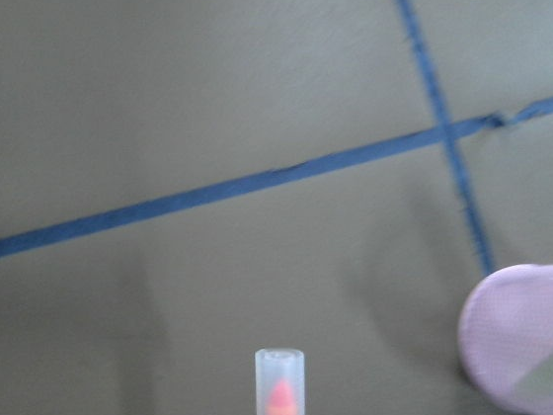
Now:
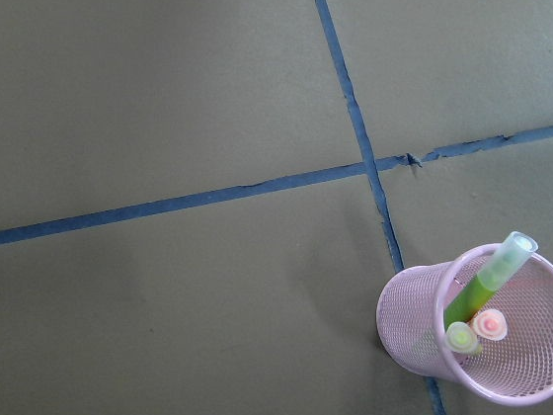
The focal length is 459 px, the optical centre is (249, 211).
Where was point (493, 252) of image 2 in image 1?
out of view
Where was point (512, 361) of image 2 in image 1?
out of view
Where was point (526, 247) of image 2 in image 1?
out of view
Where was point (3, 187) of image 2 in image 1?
out of view
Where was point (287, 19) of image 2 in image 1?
out of view
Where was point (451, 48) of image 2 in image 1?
out of view
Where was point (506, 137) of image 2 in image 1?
out of view
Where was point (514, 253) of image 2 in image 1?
out of view
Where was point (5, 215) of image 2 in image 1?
out of view
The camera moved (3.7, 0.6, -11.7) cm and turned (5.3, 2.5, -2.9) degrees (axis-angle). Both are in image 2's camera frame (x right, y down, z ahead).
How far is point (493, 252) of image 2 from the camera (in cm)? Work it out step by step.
Match in image 1: out of view, so can't triangulate
Depth by eye ≈ 26.7 cm
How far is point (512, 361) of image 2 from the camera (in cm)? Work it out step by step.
Match in image 1: out of view, so can't triangulate
Depth by eye ≈ 30.3 cm
